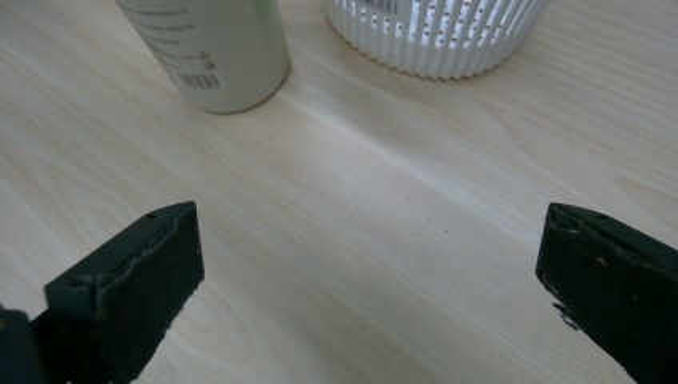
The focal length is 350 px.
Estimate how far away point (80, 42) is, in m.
0.26
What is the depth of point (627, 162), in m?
0.20
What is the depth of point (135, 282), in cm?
6.3
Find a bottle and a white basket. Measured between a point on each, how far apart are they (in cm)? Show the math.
Bottle: pixel (213, 39), depth: about 17.3 cm
White basket: pixel (442, 39), depth: about 19.4 cm
Gap in the image plane: about 12.1 cm
Depth gap = 19.4 - 17.3 = 2.1 cm
Distance = sqrt(gap in the image plane^2 + depth gap^2) = sqrt(12.1^2 + 2.1^2) = 12.3 cm
